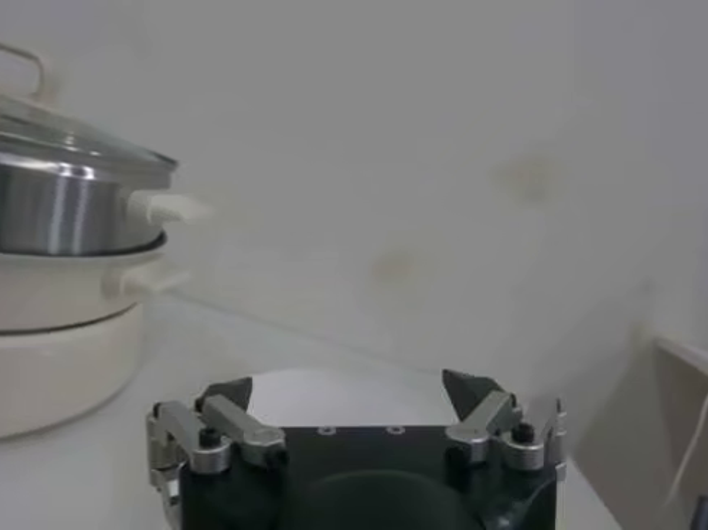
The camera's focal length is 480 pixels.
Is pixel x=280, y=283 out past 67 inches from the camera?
no
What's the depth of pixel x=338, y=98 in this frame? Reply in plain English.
Pixel x=338, y=98 is at a depth of 26.2 inches.
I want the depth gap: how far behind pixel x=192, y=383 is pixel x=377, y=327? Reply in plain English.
From the camera, pixel x=377, y=327 is more distant than pixel x=192, y=383 by 9.0 inches.
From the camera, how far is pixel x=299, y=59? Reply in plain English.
Pixel x=299, y=59 lies at roughly 26.2 inches from the camera.
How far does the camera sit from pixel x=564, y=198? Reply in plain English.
The z-distance from the camera to pixel x=564, y=198 is 26.6 inches.
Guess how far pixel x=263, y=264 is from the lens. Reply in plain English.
The estimated depth of pixel x=263, y=264 from the camera is 27.8 inches.
